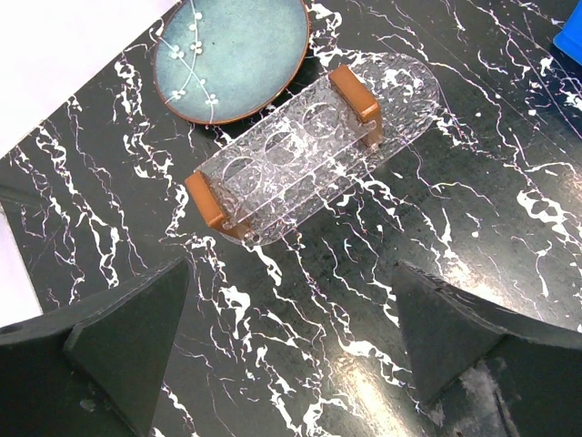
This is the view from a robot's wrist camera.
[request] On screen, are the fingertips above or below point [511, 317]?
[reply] Above
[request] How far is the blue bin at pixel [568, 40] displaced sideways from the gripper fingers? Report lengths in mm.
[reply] 265 mm right
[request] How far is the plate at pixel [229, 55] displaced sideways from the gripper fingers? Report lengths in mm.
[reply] 82 mm left
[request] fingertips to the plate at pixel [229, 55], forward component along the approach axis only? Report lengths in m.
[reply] Around 0.38 m
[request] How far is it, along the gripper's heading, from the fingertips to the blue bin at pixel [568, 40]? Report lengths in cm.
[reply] Around 27 cm
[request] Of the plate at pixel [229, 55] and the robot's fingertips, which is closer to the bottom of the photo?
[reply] The robot's fingertips
